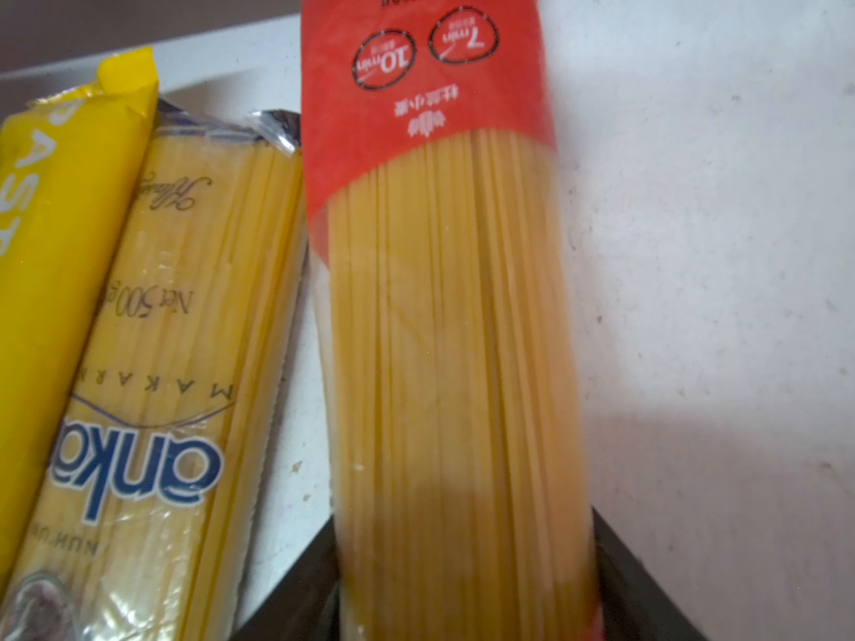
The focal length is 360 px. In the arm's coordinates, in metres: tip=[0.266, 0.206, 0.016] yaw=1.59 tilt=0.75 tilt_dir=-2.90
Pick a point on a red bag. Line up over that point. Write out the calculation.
Red bag: pixel (443, 276)
Where the gripper would land: (464, 525)
Error right in the picture: about 0.000 m
Error up in the picture: about 0.054 m
Picture right, in the arm's axes = (cos(yaw), sin(yaw)) = (cos(1.59), sin(1.59)) = (-0.019, 1.000)
Picture up, in the arm's axes = (-sin(yaw), cos(yaw)) = (-1.000, -0.019)
Move = error right * picture right + error up * picture up = 0.000 * (-0.019, 1.000) + 0.054 * (-1.000, -0.019) = (-0.054, -0.001) m
Target = tip + move = (0.266, 0.206) + (-0.054, -0.001) = (0.212, 0.205) m
Length of the move = sqrt((-0.054)^2 + (-0.001)^2) = 0.054 m
Lined up before moving (within 0.02 m)? 0.054 >= 0.02, so no
